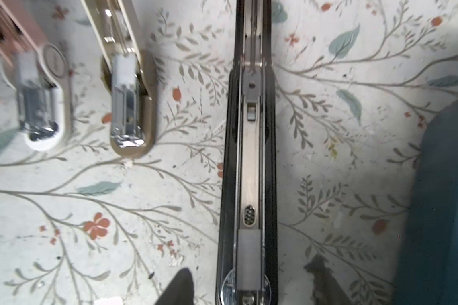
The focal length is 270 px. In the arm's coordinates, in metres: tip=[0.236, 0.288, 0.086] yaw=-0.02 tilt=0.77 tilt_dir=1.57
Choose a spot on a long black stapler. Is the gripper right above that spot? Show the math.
Long black stapler: pixel (249, 127)
Where the gripper would land: (252, 262)
Offset right in the picture ≈ -0.001 m
Offset up in the picture ≈ 0.067 m
Picture right, in the arm's axes = (cos(yaw), sin(yaw)) = (cos(-0.02), sin(-0.02)) = (1.000, -0.020)
Picture up, in the arm's axes = (-sin(yaw), cos(yaw)) = (0.020, 1.000)
Move = offset right · picture right + offset up · picture up = -0.001 · (1.000, -0.020) + 0.067 · (0.020, 1.000) = (0.000, 0.067) m
Target = tip + move = (0.236, 0.288) + (0.000, 0.067) = (0.236, 0.355) m
Distance to move = √(0.000² + 0.067²) = 0.067 m
Lined up (within 0.02 m)? 0.067 ≥ 0.02, so no
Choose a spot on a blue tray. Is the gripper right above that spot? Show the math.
Blue tray: pixel (437, 227)
Where the gripper would land: (252, 262)
Offset right in the picture ≈ 0.084 m
Offset up in the picture ≈ 0.017 m
Picture right, in the arm's axes = (cos(yaw), sin(yaw)) = (cos(-0.02), sin(-0.02)) = (1.000, -0.020)
Picture up, in the arm's axes = (-sin(yaw), cos(yaw)) = (0.020, 1.000)
Move = offset right · picture right + offset up · picture up = 0.084 · (1.000, -0.020) + 0.017 · (0.020, 1.000) = (0.084, 0.015) m
Target = tip + move = (0.236, 0.288) + (0.084, 0.015) = (0.320, 0.303) m
Distance to move = √(0.084² + 0.015²) = 0.085 m
Lined up (within 0.02 m)? 0.085 ≥ 0.02, so no
